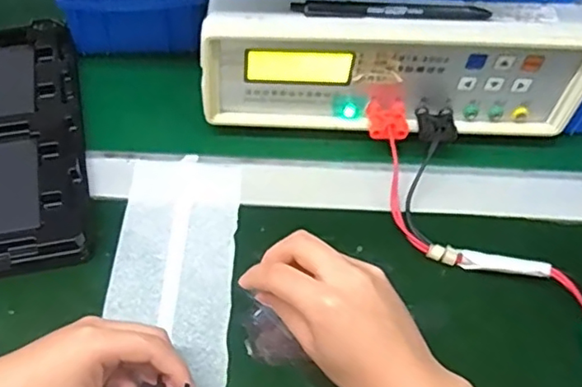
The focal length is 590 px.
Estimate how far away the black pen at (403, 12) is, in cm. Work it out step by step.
Opposite edges: (290, 7), (491, 13)
Physical size parallel to the image plane ≈ 14.4 cm
Apparent size = √((491 - 290)² + (13 - 7)²) = 201 px
Distance = focal length × physical size / apparent size = 590 × 14.4 / 201 = 42.3 cm
